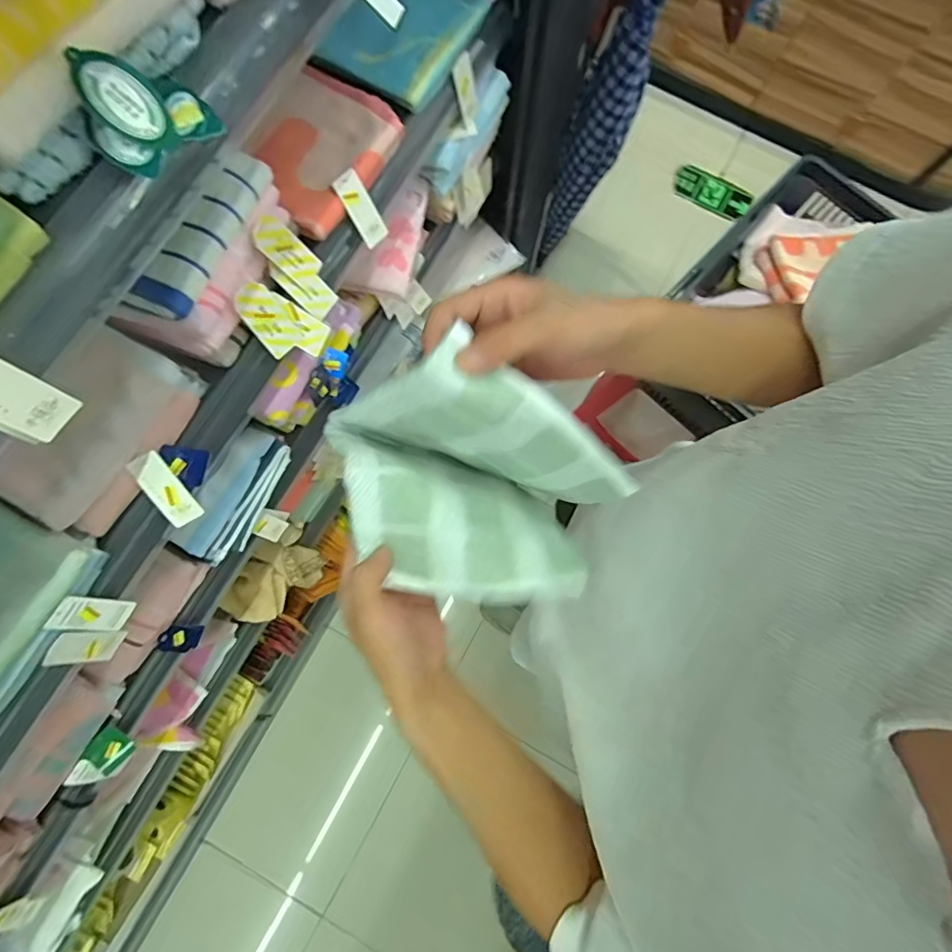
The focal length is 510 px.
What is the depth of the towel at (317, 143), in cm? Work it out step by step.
Endpoints: (386, 102), (291, 219)
Actual span ≈ 17.4 cm
Span in the image = sqrt((386 - 291)^2 + (219 - 102)^2) = 151 px
Depth = focal length * actual span / span in the image = 510 * 17.4 / 151 = 58.8 cm
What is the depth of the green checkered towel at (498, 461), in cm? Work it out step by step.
Endpoints: (367, 392), (580, 592)
Actual span ≈ 20.1 cm
Span in the image = sqrt((580 - 367)^2 + (592 - 392)^2) = 292 px
Depth = focal length * actual span / span in the image = 510 * 20.1 / 292 = 35.1 cm
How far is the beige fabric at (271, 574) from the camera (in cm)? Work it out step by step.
Endpoints: (231, 619), (314, 548)
Actual span ≈ 22.3 cm
Span in the image = sqrt((314 - 231)^2 + (619 - 548)^2) = 109 px
Depth = focal length * actual span / span in the image = 510 * 22.3 / 109 = 104.3 cm
